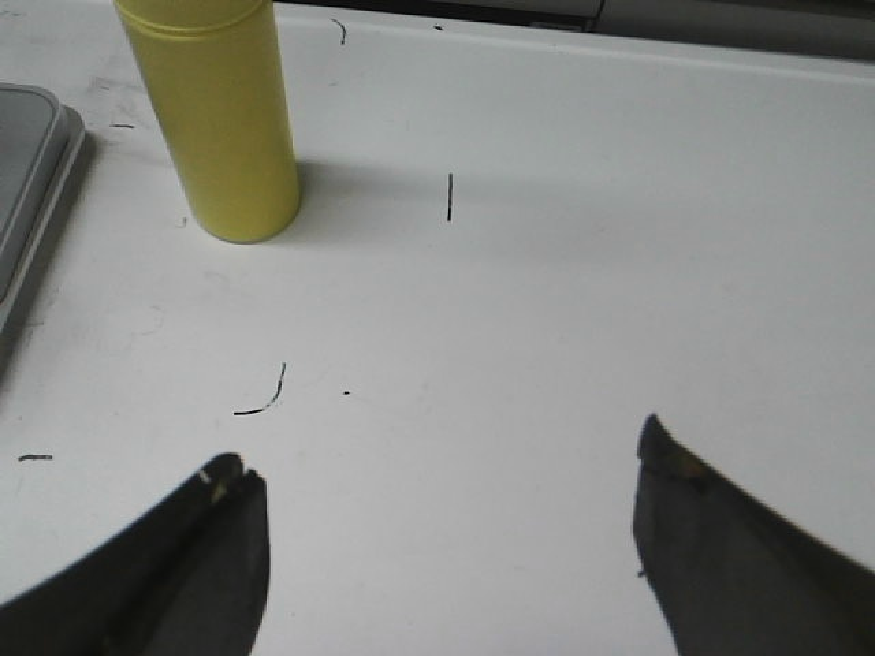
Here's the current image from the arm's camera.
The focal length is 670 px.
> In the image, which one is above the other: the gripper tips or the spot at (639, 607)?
the gripper tips
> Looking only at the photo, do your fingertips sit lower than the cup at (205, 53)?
yes
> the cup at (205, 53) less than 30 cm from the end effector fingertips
yes
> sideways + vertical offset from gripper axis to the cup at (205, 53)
9.6 cm to the left, 7.2 cm up
